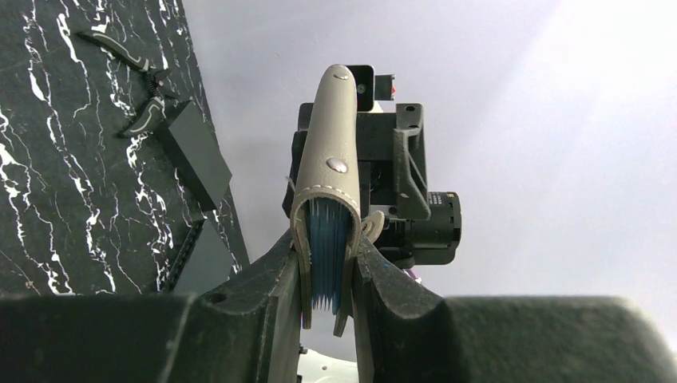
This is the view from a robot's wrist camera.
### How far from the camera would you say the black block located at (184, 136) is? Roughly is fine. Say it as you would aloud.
Fifty-three centimetres.

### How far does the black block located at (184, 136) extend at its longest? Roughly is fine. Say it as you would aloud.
Seventeen centimetres.

